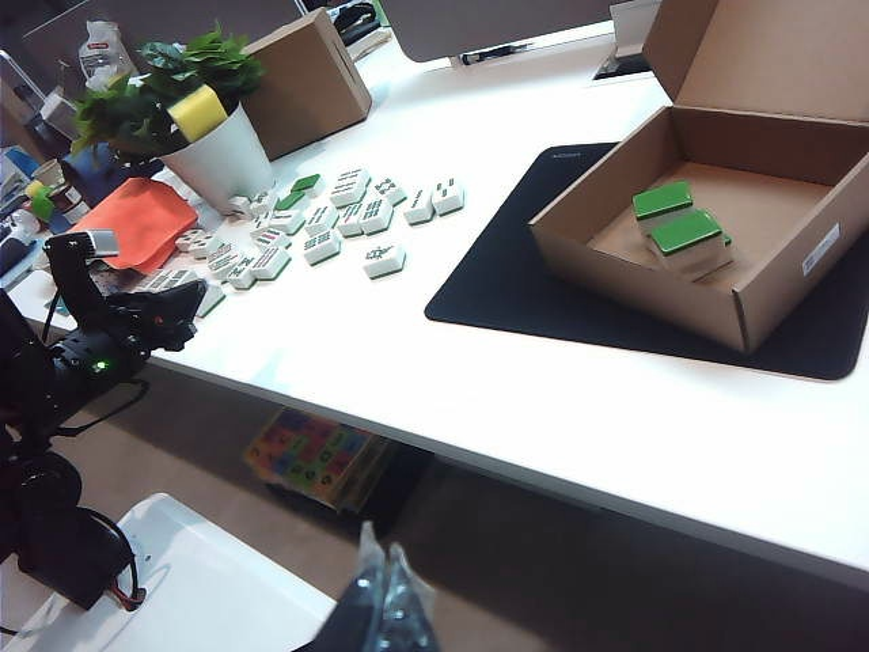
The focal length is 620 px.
Straight-line distance, gripper fingertips to the paper box at [706, 219]?
0.444 m
